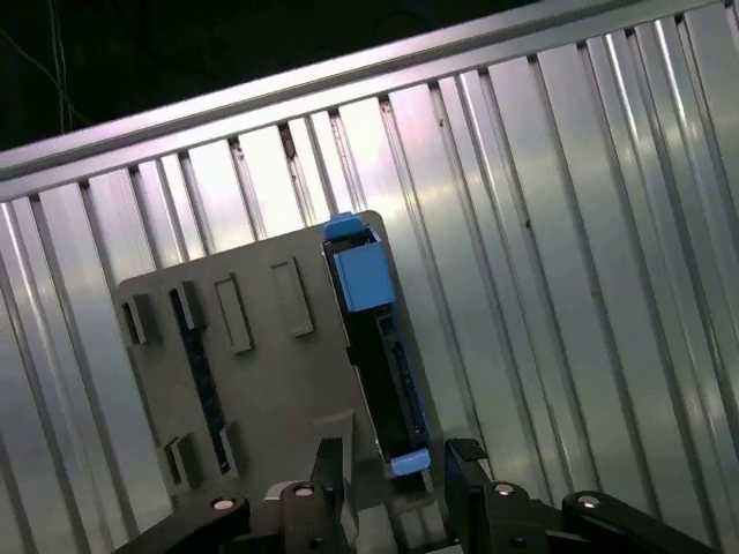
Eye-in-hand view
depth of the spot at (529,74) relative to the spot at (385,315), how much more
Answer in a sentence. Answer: The spot at (529,74) is farther by 6.1 inches.
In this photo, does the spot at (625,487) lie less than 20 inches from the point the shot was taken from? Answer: Yep.
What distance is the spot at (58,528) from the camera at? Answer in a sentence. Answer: Its depth is about 14.0 inches.
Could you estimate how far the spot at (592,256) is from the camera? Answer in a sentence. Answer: I'd estimate 14.1 inches.
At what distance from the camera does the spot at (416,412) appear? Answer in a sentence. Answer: Its depth is about 7.9 inches.
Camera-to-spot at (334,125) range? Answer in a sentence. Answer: I'd estimate 14.1 inches.
